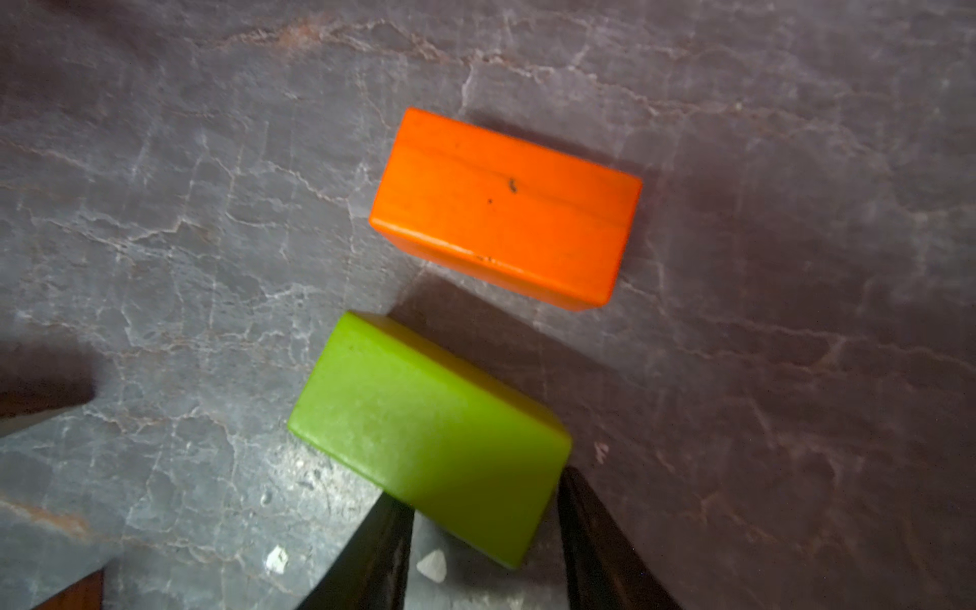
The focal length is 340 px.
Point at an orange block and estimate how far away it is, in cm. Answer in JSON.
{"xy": [507, 206], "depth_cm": 8.0}
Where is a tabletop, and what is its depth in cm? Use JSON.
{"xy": [158, 211], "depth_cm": 11.7}
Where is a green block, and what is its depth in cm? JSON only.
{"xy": [428, 438], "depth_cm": 7.7}
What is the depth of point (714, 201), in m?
0.108
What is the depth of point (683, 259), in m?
0.107
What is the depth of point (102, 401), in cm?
11.2
